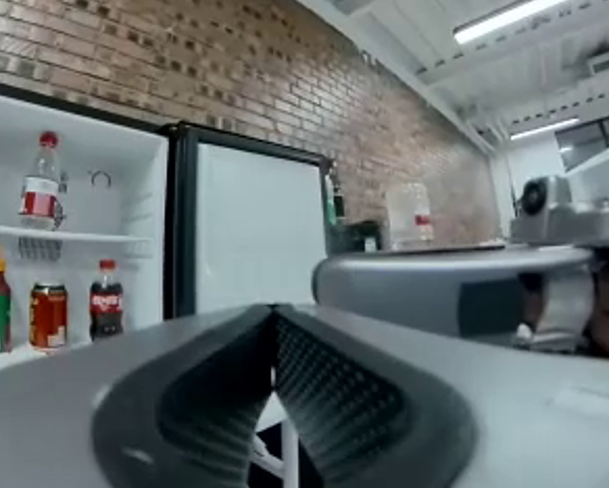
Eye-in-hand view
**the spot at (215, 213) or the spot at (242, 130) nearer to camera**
the spot at (215, 213)

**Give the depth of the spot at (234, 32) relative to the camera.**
about 1167 millimetres

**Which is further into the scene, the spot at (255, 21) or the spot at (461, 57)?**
the spot at (461, 57)

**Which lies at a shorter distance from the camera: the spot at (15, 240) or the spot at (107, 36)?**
the spot at (15, 240)

